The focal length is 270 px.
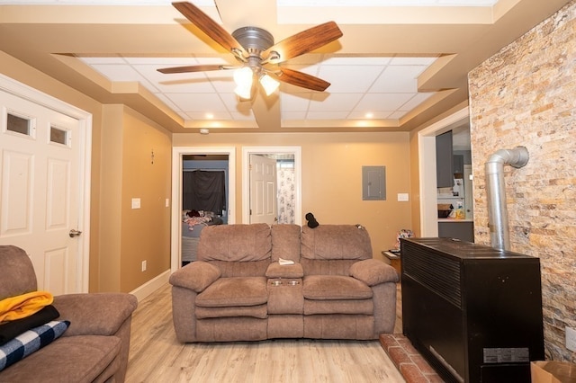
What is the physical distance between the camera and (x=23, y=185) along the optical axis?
7.19 ft

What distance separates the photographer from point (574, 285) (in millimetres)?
1565

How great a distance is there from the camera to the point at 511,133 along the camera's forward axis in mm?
1994

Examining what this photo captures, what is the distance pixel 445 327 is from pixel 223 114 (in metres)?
3.40

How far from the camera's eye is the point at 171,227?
167 inches

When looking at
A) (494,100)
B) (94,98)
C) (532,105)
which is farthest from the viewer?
(94,98)

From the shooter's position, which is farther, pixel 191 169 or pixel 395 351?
pixel 191 169

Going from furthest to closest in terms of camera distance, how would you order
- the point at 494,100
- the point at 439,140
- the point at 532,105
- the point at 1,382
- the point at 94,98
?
the point at 439,140 → the point at 94,98 → the point at 494,100 → the point at 532,105 → the point at 1,382

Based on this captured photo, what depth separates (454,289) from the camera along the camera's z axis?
1.53m

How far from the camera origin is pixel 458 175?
18.0 ft

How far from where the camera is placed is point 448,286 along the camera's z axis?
159cm

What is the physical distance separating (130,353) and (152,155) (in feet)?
7.96

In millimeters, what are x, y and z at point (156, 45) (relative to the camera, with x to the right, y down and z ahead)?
(-927, -1028, 1901)

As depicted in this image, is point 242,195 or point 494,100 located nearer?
point 494,100

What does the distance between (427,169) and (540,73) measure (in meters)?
2.26

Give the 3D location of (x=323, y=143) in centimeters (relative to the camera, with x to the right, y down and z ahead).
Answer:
(58, -78, 438)

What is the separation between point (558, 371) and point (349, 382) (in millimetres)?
1096

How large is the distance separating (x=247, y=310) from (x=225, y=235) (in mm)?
911

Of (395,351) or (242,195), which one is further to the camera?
(242,195)

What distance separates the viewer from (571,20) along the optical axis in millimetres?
1539

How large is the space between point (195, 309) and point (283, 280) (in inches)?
29.6

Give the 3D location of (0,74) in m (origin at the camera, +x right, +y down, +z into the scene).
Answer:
(-2.10, -0.86, 1.97)

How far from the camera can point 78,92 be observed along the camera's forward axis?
2.70 m
